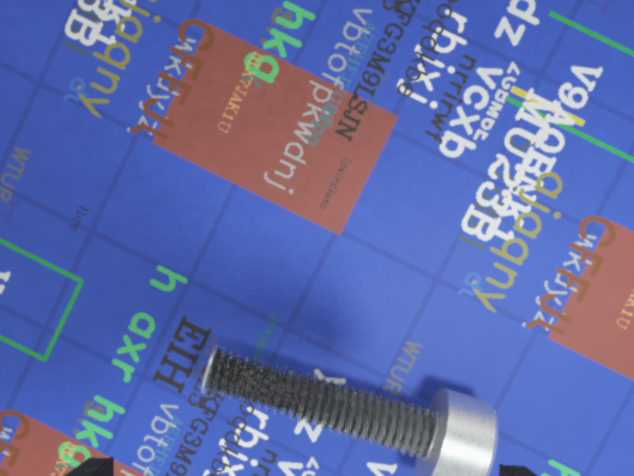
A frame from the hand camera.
Could you check if point column 345, row 131 is closer to the camera than 10 cm?
(A) No (B) Yes
Answer: (A) No
The bolt located at column 434, row 435 — depth?
(A) 13.5 cm (B) 25.7 cm
Answer: (B) 25.7 cm
How far apart are the bolt located at column 434, row 435 and point column 293, row 106 in real space, point to point?
(A) 14.0 cm (B) 8.9 cm (C) 5.6 cm
Answer: (A) 14.0 cm
What distance is point column 26, row 277 from the camera at?
(A) 9.6 cm (B) 28.1 cm (C) 16.5 cm
Answer: (B) 28.1 cm
In this picture, how far from the camera is point column 254, row 14?
(A) 7.5 cm (B) 27.8 cm (C) 11.6 cm (D) 17.9 cm
Answer: (B) 27.8 cm
Is the camera more than 40 cm away from point column 247, row 327?
(A) No (B) Yes
Answer: (A) No
Depth of point column 293, row 106 from the viewer?
(A) 17.3 cm (B) 28.0 cm
Answer: (B) 28.0 cm
